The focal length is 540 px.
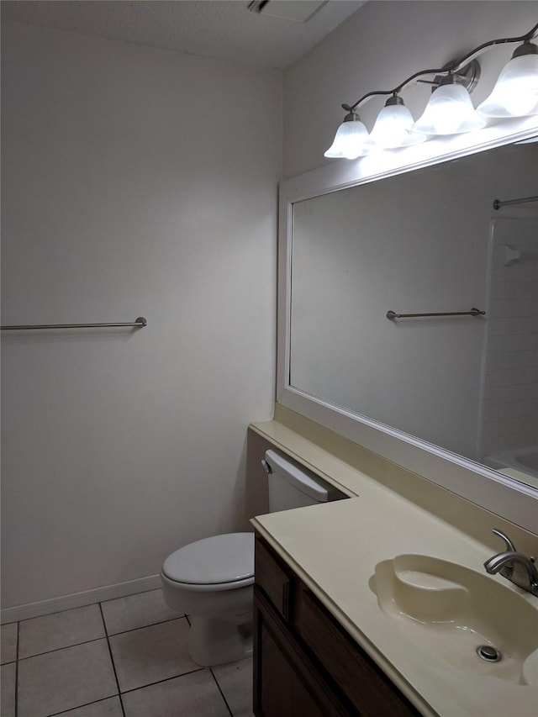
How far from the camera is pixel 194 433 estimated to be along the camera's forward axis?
2398 mm

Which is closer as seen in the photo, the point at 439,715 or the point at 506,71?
the point at 439,715

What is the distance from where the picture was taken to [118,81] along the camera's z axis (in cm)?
209

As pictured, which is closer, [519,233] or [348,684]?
[348,684]

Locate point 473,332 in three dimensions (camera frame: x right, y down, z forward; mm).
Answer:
(557, -71, 1466)

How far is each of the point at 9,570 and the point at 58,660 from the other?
0.41 meters

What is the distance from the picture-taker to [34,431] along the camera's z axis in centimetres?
212

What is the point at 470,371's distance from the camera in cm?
149

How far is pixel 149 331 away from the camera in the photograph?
2256 mm

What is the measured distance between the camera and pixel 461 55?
1.42m

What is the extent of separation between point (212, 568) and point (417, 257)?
1.26 metres

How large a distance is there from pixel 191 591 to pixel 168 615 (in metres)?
0.52

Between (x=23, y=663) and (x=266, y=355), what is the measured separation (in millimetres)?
1523

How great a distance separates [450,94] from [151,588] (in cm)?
221

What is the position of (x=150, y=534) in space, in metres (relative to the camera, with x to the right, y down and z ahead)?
(-0.52, 0.78, 2.38)

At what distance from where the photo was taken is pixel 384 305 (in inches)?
73.7

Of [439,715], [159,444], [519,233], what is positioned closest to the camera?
[439,715]

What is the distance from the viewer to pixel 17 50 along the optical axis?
1.94m

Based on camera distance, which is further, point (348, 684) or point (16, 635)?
point (16, 635)

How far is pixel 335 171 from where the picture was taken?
1.99m

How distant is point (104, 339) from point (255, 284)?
0.70 metres

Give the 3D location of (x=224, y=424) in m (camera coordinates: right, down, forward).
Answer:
(-0.20, 0.30, 2.45)

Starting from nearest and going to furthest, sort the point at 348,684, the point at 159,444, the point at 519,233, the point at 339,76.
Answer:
the point at 348,684 → the point at 519,233 → the point at 339,76 → the point at 159,444
